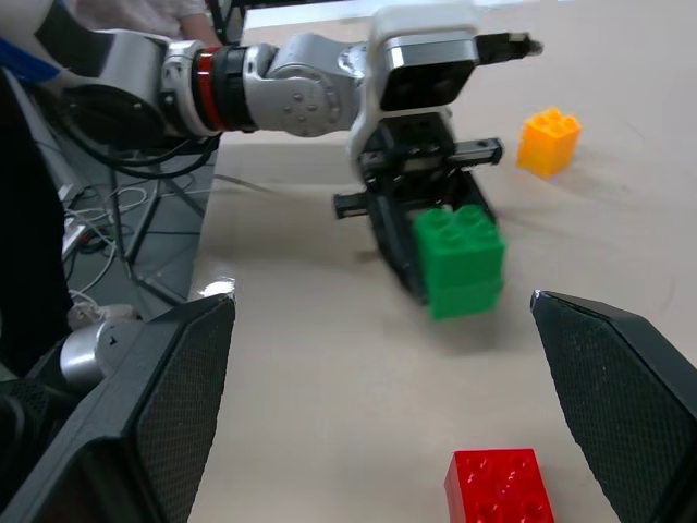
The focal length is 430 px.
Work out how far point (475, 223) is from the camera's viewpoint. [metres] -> 0.207
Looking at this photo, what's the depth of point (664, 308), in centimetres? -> 23.6
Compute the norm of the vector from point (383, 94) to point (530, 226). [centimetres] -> 14.8
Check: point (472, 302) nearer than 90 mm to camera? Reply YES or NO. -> NO
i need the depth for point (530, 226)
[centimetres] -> 29.5
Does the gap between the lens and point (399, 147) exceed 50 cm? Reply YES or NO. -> NO
